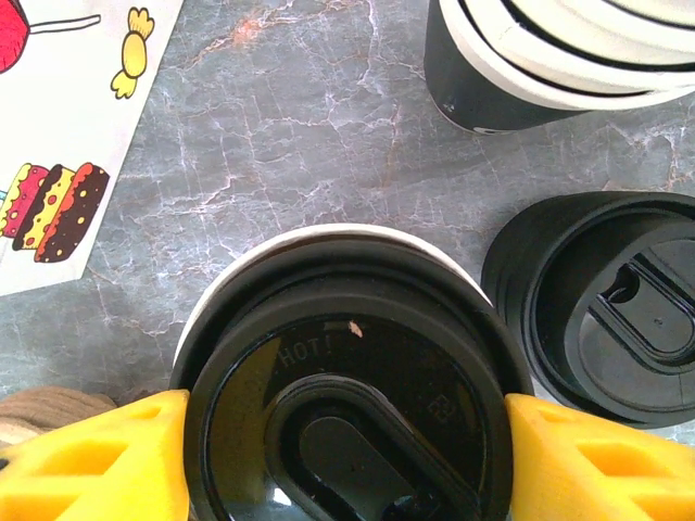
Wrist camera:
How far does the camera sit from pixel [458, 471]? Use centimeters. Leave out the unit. 8
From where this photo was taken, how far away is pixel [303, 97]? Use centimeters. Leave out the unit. 21
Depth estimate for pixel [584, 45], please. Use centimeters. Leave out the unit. 8
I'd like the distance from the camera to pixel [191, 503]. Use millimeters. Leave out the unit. 89
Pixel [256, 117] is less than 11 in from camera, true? Yes.
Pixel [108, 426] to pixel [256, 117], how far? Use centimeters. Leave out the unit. 17
